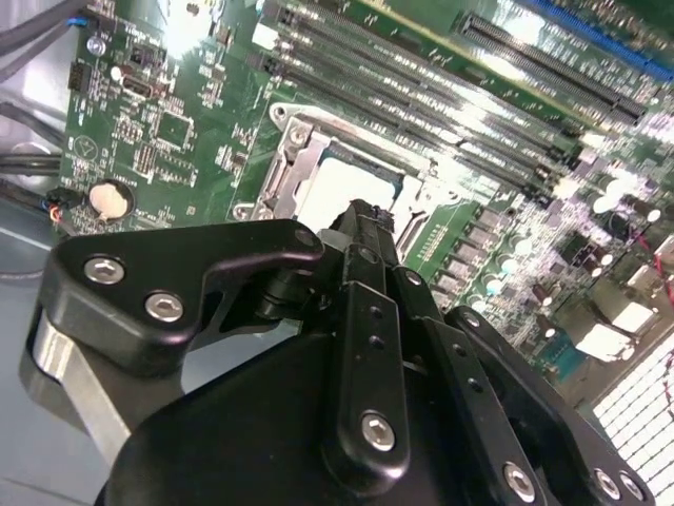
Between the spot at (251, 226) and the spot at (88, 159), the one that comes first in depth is the spot at (251, 226).
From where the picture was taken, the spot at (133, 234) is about 8.0 cm away.
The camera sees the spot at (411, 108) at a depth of 19.1 cm.
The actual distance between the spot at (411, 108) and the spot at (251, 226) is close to 12.0 cm.
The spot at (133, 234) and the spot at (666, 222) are 24.1 cm apart.
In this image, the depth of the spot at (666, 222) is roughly 20.7 cm.
